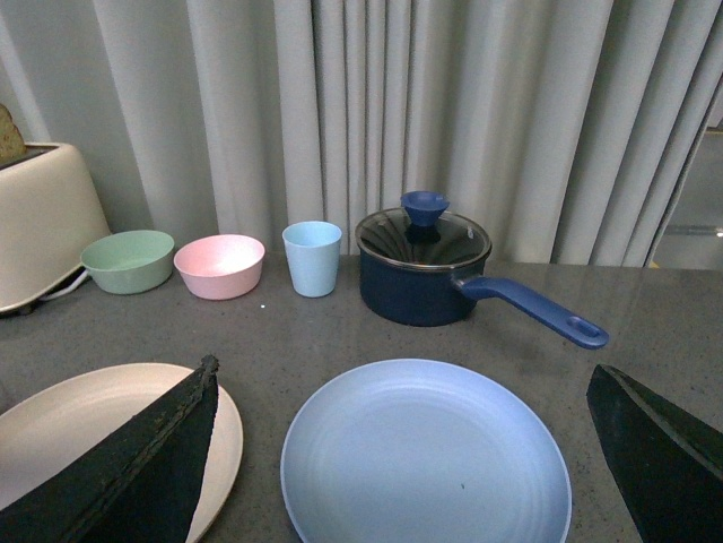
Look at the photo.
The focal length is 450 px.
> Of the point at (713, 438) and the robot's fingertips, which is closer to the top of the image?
the robot's fingertips
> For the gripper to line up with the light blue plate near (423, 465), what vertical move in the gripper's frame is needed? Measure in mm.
255 down
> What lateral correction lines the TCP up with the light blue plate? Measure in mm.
43 to the right
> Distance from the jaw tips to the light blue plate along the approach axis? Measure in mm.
171
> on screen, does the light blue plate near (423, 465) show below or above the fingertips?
below
